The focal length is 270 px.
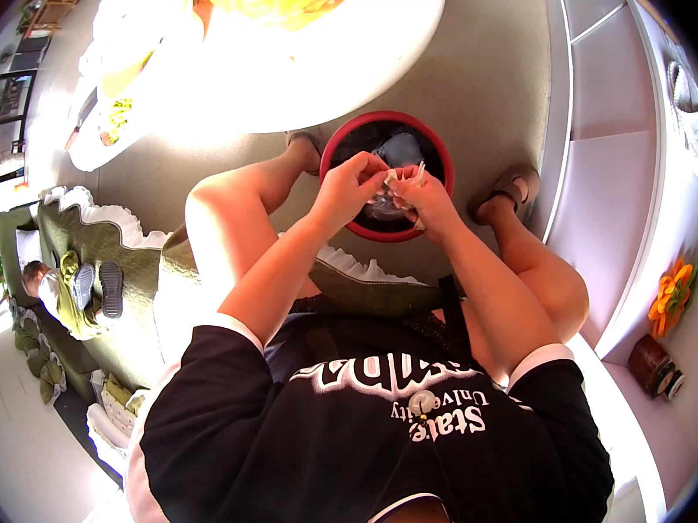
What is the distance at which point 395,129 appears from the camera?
0.435 metres

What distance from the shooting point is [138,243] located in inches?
27.03

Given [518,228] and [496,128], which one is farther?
[496,128]

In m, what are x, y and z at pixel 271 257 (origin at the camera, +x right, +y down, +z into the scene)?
(-0.097, -0.006, 0.327)

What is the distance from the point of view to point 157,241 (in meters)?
0.717

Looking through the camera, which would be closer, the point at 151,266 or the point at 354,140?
the point at 354,140

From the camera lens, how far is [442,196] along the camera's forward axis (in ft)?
1.123

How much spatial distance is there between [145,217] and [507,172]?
1442 millimetres

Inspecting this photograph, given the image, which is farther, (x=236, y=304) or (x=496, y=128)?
(x=496, y=128)

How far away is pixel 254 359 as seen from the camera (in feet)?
0.868

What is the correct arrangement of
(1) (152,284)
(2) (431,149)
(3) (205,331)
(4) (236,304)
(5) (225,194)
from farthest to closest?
(1) (152,284)
(2) (431,149)
(5) (225,194)
(4) (236,304)
(3) (205,331)

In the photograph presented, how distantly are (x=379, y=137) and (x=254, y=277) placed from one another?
1.133 ft

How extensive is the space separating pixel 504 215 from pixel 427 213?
1.029 ft

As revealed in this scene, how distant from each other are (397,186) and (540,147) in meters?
0.610

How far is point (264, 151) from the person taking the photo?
2.558ft

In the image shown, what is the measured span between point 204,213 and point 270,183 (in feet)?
0.494

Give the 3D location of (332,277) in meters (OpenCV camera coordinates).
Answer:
(-0.032, 0.032, 0.539)

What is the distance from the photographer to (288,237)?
33.6 cm

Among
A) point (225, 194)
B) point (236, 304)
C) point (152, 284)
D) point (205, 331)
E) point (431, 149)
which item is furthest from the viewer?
point (152, 284)

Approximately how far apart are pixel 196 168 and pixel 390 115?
30.86 inches

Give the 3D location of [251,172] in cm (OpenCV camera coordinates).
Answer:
(-16.3, -15.2, 41.7)

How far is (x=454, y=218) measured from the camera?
1.084 feet

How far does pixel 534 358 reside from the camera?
0.237m
